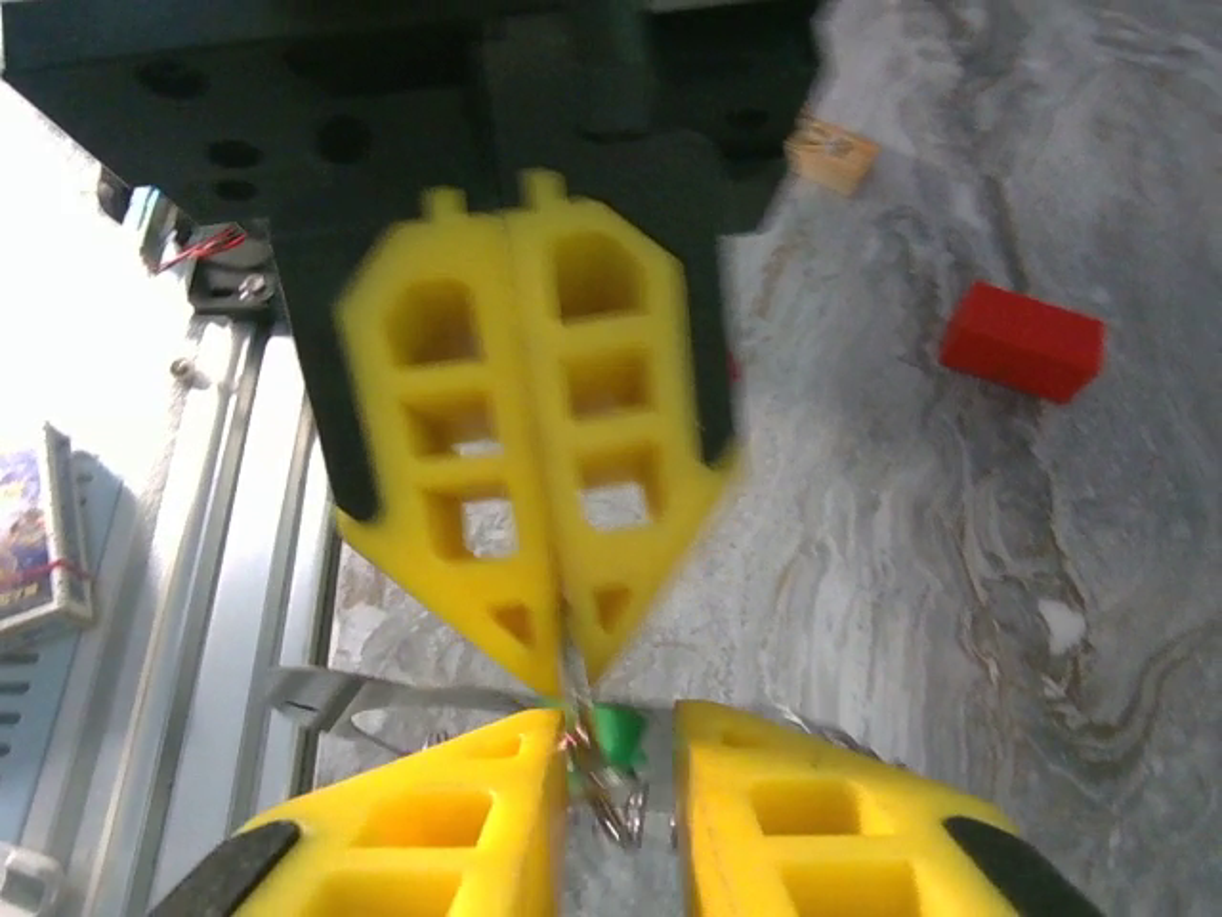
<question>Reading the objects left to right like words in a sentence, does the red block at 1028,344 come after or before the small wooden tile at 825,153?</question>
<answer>After.</answer>
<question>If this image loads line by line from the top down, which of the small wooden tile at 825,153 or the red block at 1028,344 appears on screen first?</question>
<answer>The small wooden tile.</answer>
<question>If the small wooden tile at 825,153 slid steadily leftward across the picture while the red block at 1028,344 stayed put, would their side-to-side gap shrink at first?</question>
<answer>No.</answer>
